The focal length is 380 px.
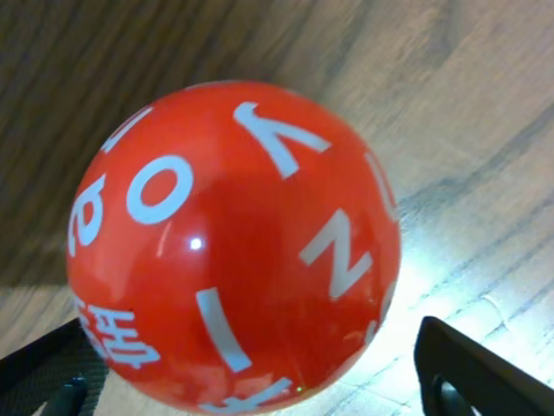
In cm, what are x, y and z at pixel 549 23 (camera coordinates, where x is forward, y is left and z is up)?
(10.8, -7.7, 5.2)

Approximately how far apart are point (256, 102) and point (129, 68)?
0.164 feet

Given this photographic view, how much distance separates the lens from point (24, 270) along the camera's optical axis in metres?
0.104

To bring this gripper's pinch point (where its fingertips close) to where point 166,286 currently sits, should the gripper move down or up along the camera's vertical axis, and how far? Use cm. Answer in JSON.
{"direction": "up", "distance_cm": 2.3}

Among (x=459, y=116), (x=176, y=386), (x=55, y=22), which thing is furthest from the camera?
(x=459, y=116)

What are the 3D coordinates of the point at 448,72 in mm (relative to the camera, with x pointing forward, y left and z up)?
(108, -48, 38)

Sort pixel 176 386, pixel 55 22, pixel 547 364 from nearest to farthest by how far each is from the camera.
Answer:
pixel 176 386
pixel 55 22
pixel 547 364

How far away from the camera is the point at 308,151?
61mm

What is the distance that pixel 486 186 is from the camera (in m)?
0.119

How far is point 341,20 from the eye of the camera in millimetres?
100

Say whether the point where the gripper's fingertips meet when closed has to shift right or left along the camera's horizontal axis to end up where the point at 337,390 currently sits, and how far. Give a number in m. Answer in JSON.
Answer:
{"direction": "right", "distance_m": 0.026}

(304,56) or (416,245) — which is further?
(416,245)

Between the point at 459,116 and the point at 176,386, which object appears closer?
the point at 176,386

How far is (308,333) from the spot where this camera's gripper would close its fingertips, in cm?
3.9

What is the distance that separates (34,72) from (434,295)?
0.445ft

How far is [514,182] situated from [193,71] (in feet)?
0.338

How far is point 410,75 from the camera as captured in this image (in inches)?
4.19

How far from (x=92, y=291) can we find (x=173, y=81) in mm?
60

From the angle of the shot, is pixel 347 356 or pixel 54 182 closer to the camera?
pixel 347 356

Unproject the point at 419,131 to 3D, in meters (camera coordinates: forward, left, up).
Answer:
(0.111, -0.042, 0.022)

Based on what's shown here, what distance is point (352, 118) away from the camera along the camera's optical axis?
0.107 m

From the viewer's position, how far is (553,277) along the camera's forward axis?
0.133 m

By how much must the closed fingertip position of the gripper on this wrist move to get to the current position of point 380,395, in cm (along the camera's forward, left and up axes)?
(4.1, -4.2, -3.3)

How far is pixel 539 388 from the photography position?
2.51 inches

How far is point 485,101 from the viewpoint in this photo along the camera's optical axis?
0.112 meters
